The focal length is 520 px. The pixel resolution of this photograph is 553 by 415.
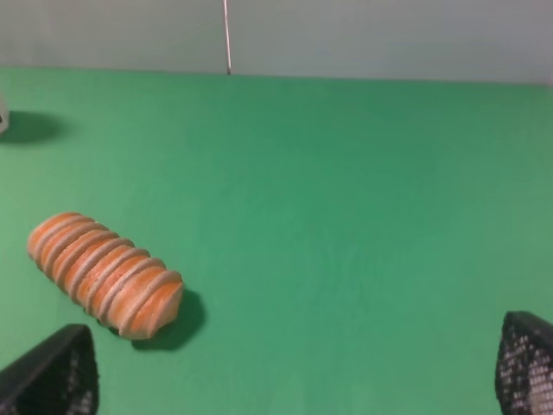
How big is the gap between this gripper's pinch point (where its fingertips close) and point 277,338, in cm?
28.3

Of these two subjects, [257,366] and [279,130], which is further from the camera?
[279,130]

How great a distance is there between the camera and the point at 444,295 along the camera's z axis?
423 mm

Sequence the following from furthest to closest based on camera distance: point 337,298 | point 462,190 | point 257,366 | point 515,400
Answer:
point 462,190 > point 337,298 > point 257,366 > point 515,400

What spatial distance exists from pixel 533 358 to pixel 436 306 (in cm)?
32.4

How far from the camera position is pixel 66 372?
0.104 meters

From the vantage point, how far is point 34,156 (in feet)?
1.853

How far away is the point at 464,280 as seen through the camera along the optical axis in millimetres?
434

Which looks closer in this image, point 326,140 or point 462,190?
point 462,190

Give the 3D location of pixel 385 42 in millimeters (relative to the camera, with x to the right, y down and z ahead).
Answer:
(131, -199, 617)

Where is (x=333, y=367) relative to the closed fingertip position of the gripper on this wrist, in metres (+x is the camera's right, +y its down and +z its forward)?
(0.038, 0.081, 0.258)

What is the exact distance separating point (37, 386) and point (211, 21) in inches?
22.82

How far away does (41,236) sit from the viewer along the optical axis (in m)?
0.427

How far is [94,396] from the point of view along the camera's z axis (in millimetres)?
118

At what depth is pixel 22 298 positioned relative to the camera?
43.3cm

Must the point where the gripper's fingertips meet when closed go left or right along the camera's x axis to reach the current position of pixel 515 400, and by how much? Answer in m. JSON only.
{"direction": "right", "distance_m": 0.047}

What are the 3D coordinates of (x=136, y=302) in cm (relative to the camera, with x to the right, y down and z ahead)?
(-9.9, 6.4, 37.3)

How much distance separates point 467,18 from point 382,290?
348 millimetres

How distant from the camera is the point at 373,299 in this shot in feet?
1.377

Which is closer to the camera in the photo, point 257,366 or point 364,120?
point 257,366

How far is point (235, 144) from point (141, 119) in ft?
0.395

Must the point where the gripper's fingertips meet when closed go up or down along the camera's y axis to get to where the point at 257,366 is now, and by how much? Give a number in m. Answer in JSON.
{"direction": "down", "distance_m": 0.081}

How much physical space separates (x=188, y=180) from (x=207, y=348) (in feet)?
0.639

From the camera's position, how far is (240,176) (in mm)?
529

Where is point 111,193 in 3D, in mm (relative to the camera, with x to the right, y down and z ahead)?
(-161, -19, 515)

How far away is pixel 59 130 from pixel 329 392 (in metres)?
0.422

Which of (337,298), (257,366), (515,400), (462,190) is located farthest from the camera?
(462,190)
